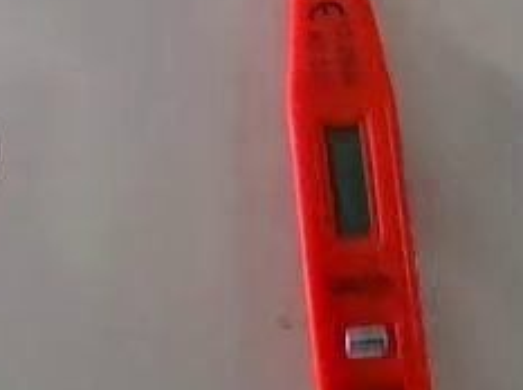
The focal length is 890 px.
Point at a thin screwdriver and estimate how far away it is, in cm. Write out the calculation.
Position in the image: (355, 240)
Endpoints: (288, 120), (395, 110)
Size in pixels = sqrt((395 - 288)**2 + (120 - 110)**2) = 107 px
True size ~ 1.6 cm
Depth = focal length * true size / size in pixels = 890 * 1.6 / 107 = 13.3 cm
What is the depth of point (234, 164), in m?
0.133
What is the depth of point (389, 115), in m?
0.129
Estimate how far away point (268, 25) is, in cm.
13.5
